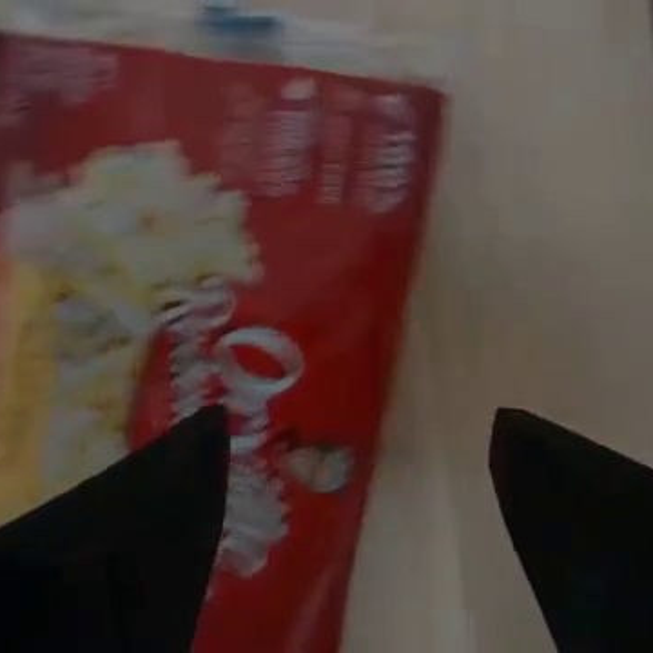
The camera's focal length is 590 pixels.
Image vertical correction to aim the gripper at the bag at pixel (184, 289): up
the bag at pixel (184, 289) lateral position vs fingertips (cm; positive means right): -3.8
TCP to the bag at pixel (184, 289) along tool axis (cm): 2.3
